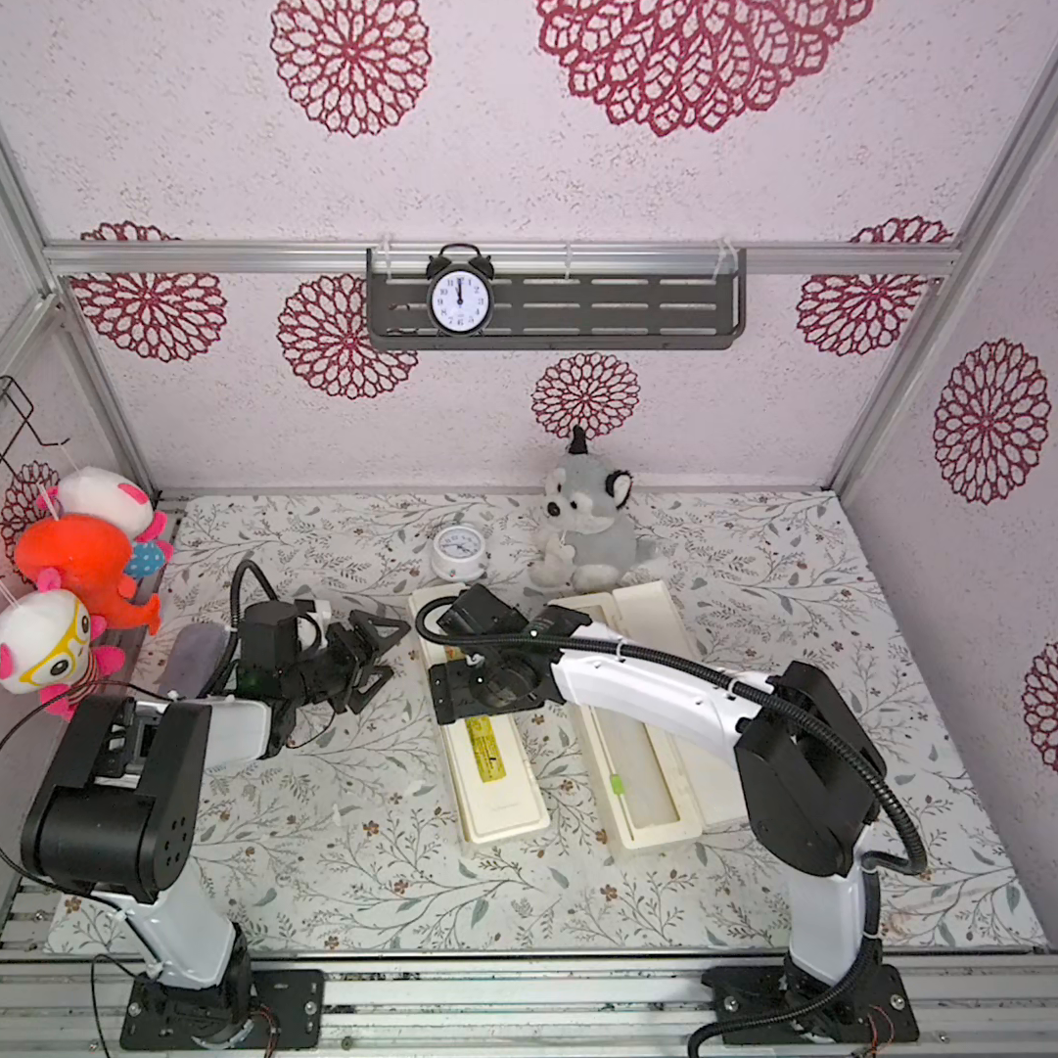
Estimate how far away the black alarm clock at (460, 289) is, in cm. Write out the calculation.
Real size ≈ 12.3 cm
Endpoints: (460, 242), (460, 336)
Size in pixels = 336 − 242 = 94 px
Focal length ≈ 730 px
Distance = focal length × real size ÷ size in pixels = 730 × 12.3 ÷ 94 = 95.5 cm
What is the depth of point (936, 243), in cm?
95.2
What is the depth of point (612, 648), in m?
0.601
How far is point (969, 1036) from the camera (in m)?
0.755
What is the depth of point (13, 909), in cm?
84.4
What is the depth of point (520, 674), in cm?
65.4
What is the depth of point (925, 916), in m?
0.821
